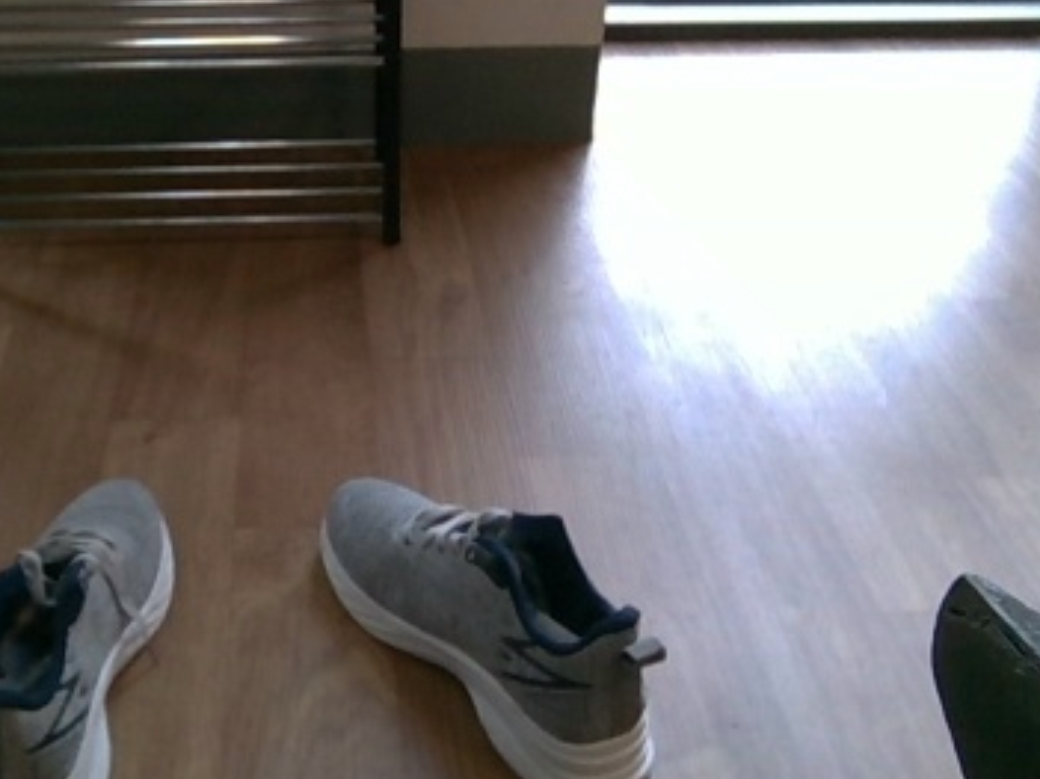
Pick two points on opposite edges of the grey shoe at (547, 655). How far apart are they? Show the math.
Real size: about 24.0 cm
Endpoints: (363, 481), (649, 752)
Apparent size = sqrt((649 - 363)^2 + (752 - 481)^2) = 394 px
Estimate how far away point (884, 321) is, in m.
1.06
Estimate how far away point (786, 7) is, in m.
1.71
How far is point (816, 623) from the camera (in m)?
0.76
